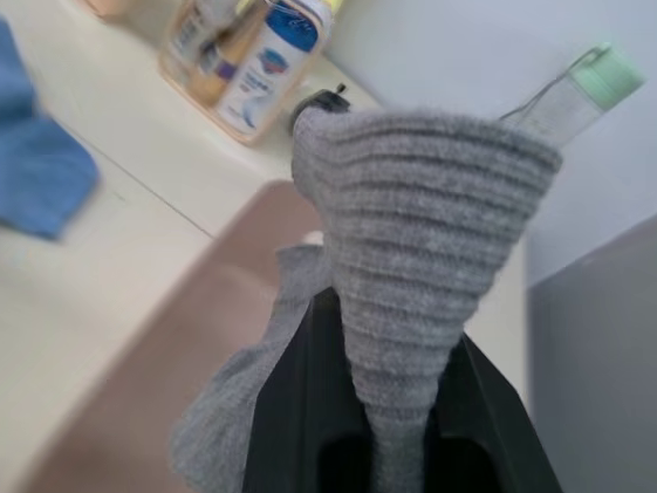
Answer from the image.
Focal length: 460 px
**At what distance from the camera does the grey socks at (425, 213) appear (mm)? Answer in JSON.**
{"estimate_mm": 56}

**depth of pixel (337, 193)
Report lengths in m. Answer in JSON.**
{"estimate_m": 0.067}

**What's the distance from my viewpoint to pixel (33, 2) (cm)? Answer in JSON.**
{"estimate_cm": 38.2}

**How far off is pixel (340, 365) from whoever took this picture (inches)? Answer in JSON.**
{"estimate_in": 2.5}

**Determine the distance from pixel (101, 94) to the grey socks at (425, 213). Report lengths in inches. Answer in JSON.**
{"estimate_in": 15.2}

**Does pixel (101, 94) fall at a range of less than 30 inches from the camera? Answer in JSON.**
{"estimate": true}

